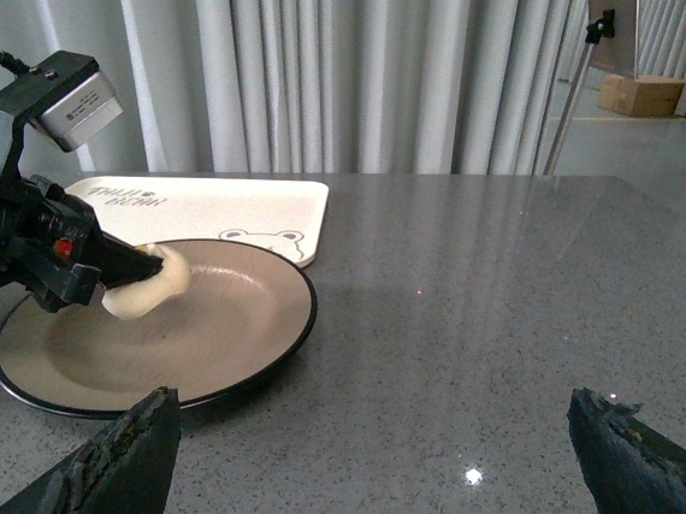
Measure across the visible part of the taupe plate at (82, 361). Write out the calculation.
Physical size ≈ 21.2 cm
Edge pixels: (11, 392), (305, 276)
Size in pixels = sqrt((305 - 11)^2 + (392 - 276)^2) = 316 px
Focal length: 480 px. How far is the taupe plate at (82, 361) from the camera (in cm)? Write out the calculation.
Depth = focal length * physical size / size in pixels = 480 * 21.2 / 316 = 32.2 cm
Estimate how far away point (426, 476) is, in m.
0.275
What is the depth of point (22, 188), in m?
0.261
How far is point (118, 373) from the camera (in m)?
0.329
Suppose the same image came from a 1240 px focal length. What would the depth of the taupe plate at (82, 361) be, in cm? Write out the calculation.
Depth = focal length * physical size / size in pixels = 1240 * 21.2 / 316 = 83.2 cm
